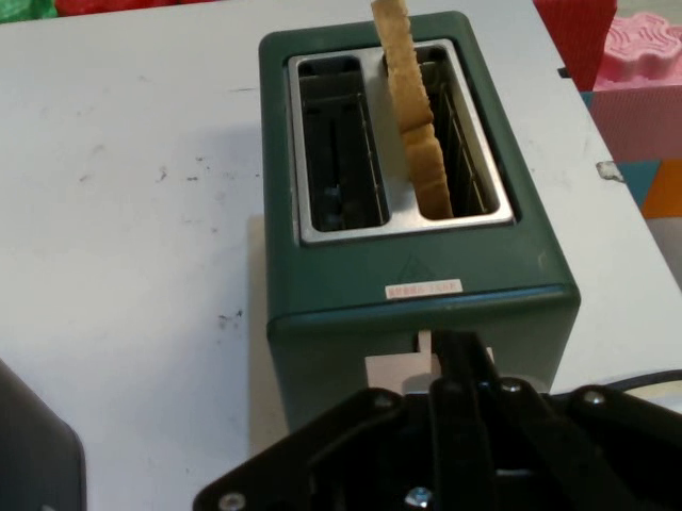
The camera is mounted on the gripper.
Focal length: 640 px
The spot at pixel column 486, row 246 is 16.2 cm above the work surface.
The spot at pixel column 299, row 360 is 13.9 cm above the work surface.
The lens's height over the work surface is 37.2 cm.
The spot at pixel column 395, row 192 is 16.2 cm above the work surface.
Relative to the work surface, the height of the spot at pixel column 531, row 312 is 15.3 cm.
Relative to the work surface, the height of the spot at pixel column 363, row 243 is 16.3 cm.
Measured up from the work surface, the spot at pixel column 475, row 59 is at 16.1 cm.
